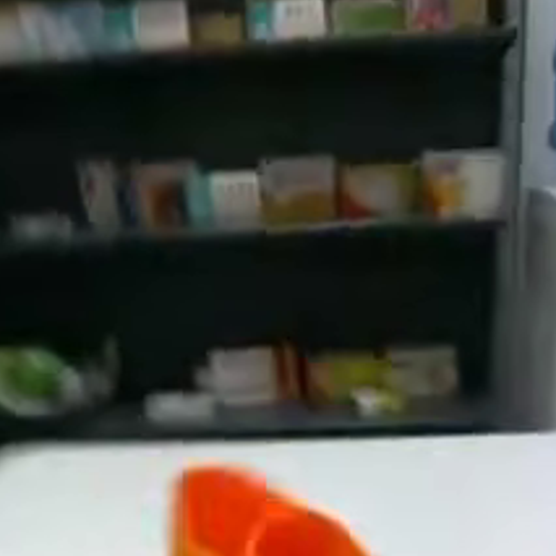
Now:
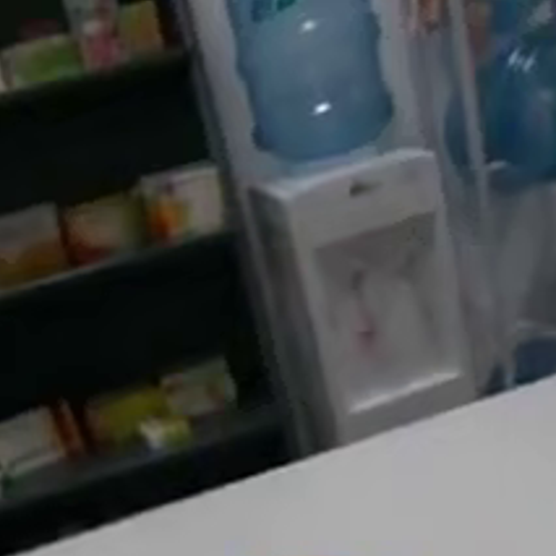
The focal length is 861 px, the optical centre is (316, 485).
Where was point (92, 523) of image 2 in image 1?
hidden
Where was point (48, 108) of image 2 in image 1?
[359, 65]
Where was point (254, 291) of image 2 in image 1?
[504, 288]
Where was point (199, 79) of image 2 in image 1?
[512, 65]
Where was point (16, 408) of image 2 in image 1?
[246, 341]
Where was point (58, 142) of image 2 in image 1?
[359, 99]
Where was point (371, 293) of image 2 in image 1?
out of view
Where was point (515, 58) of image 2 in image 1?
out of view
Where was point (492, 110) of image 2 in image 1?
out of view
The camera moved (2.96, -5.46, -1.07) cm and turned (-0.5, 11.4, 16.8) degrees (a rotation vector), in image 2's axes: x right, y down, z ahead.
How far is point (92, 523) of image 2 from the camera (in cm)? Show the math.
In image 1: hidden, so can't triangulate
Depth ≈ 177.3 cm
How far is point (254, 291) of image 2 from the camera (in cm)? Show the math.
In image 1: (504, 288)
Lens distortion: small
Corrected for the turn = (504, 288) rotated by (0.5, -11.4, -16.8) degrees = (268, 263)
Disparity in y = 263 − 291 = -28 px
Pixels from centre = 263 − 485 = -222 px
Depth = (focal length × move down − pixels from centre × move ahead) / disparity = (861 × (-5.46) − (-222) × (-1.07)) / (-28) = (-4701.06 − 237.54) / (-28) = -4938.6 / (-28) = 176.4 cm
